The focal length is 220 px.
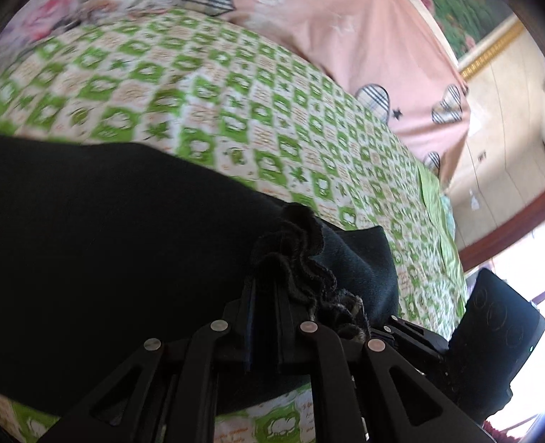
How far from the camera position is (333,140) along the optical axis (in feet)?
1.255

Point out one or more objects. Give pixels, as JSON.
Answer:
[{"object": "dark pants", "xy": [92, 237]}]

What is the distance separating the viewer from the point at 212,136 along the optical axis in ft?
0.653

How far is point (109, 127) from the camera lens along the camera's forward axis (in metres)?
0.133

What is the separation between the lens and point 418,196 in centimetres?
59.5

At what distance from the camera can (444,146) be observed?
0.699 meters

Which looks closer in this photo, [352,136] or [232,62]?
[232,62]

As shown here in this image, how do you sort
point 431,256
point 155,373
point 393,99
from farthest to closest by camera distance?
1. point 393,99
2. point 431,256
3. point 155,373

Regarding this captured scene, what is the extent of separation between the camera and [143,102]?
162mm

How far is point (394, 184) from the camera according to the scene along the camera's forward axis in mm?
471

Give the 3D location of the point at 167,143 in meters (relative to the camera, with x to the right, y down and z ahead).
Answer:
(-0.089, -0.068, 0.164)

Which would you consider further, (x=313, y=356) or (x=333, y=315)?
(x=333, y=315)

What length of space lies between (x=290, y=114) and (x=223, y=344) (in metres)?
0.332

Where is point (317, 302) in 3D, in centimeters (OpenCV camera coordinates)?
(2.2, 3.8, 9.8)

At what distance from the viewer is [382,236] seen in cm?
20.1

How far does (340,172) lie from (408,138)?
1.839 feet

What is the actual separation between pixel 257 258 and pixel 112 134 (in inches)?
5.99

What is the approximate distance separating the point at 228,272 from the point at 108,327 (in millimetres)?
75
